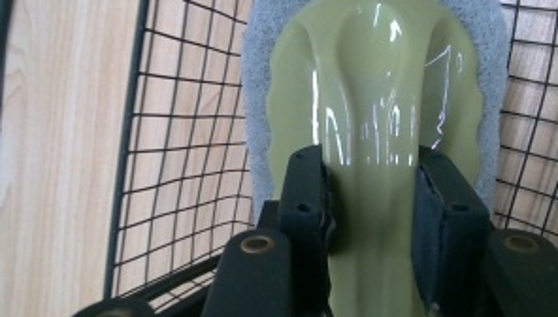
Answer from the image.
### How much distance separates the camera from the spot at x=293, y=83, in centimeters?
I'd estimate 10.4 centimeters.

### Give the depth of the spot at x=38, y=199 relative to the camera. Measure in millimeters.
That's 301 millimeters.

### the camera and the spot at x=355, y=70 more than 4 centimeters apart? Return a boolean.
true

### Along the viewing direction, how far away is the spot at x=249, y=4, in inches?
Its depth is about 7.8 inches.

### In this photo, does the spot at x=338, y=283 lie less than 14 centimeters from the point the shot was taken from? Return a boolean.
true

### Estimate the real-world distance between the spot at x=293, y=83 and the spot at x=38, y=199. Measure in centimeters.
Close to 26.3 centimeters.

